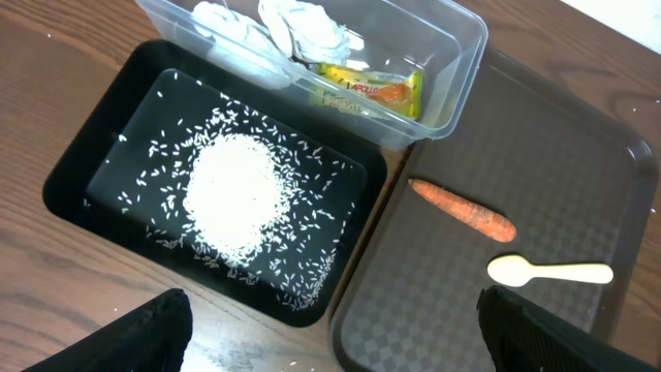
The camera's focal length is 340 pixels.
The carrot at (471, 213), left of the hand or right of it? Right, as far as I can tell.
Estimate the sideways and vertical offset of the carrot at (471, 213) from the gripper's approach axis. The alignment correction needed for the carrot at (471, 213) in the gripper's own frame is 15.6 cm to the right and 12.1 cm down.
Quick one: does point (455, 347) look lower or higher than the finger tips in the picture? In the picture, point (455, 347) appears lower than the finger tips.
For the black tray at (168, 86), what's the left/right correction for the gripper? For the black tray at (168, 86): 17.3 cm to the left.
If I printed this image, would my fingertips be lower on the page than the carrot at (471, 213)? Yep.
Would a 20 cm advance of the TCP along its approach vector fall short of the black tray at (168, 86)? Yep.
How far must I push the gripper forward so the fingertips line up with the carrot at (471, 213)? Still 25.5 cm.
